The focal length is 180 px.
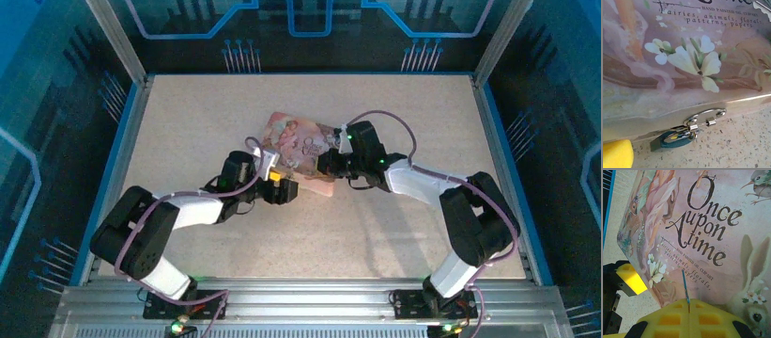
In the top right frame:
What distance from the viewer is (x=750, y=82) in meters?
0.091

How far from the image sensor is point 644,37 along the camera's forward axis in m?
0.080

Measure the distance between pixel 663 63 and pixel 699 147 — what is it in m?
0.103

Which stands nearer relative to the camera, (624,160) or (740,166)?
(624,160)

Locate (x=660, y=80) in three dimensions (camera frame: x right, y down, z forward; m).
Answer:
(-0.011, -0.001, 0.073)

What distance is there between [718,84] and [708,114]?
1.4cm

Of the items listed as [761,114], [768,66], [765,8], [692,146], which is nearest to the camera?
[768,66]

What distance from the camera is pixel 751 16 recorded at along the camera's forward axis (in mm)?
118

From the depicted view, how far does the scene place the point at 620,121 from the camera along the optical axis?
2.46 inches

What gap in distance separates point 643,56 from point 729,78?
1.61 inches

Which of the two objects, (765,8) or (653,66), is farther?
(765,8)

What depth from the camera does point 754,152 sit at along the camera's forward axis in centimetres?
17.4

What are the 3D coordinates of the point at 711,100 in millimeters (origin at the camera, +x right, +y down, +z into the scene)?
(11, 7, 77)

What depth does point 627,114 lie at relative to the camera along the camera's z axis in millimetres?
63

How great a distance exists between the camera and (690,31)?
0.301 ft

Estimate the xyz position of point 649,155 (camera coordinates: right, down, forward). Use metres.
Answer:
(-0.028, 0.054, 0.139)

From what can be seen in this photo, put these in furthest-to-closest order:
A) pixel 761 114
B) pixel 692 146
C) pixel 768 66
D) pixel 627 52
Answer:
pixel 761 114
pixel 692 146
pixel 768 66
pixel 627 52

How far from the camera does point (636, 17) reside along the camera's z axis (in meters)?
0.083

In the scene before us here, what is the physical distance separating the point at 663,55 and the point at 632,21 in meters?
0.020

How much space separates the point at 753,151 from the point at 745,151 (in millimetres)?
10

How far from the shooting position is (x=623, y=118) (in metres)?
0.062

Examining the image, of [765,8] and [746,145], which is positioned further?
[746,145]
